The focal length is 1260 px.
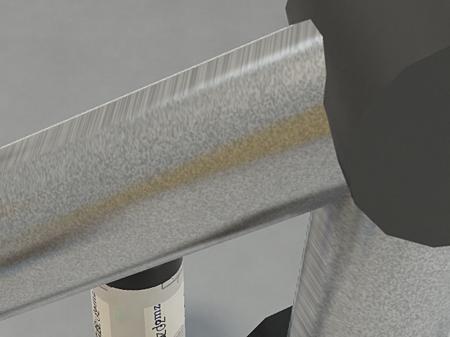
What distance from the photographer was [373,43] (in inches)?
19.67

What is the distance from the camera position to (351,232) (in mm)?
570

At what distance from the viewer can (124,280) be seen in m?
0.873

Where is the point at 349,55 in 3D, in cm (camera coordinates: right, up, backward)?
(5.1, 4.6, -51.0)

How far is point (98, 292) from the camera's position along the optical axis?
2.940ft

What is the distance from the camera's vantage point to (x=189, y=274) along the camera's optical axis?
3.399 ft

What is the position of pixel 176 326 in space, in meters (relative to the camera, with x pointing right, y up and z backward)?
(-0.035, -0.116, -0.923)

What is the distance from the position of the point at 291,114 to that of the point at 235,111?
0.026m

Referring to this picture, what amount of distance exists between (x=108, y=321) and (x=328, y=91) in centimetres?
42.6

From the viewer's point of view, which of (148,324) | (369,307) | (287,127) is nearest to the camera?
(287,127)

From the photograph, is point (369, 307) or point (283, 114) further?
point (369, 307)

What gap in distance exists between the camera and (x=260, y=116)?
1.776 feet

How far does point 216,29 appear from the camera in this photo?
4.364ft

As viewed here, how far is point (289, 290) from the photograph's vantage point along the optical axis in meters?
1.021

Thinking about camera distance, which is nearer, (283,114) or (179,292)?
(283,114)

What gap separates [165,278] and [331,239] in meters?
0.319

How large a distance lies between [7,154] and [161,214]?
0.305 ft

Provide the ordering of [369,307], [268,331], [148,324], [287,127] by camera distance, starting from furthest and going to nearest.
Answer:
[148,324] → [268,331] → [369,307] → [287,127]

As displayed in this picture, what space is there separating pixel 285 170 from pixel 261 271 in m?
0.501

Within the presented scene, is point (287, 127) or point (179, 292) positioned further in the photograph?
point (179, 292)

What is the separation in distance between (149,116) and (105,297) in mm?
346

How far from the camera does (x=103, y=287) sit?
34.90 inches

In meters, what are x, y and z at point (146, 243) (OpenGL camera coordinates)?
(-0.036, -0.035, -0.583)
